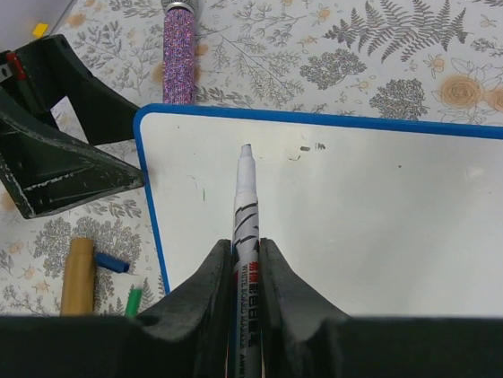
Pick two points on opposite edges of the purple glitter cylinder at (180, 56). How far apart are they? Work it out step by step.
Actual span ~ 3.8 cm
Endpoints: (164, 56), (195, 56)
Apparent span = 195 - 164 = 31 px
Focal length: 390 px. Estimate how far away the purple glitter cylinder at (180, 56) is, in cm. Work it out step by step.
Depth = focal length * actual span / apparent span = 390 * 3.8 / 31 = 47.8 cm
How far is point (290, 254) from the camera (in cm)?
29.0
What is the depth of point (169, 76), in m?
0.471
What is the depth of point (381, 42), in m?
0.446
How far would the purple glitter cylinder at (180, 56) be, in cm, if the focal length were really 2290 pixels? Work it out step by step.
Depth = focal length * actual span / apparent span = 2290 * 3.8 / 31 = 280.7 cm
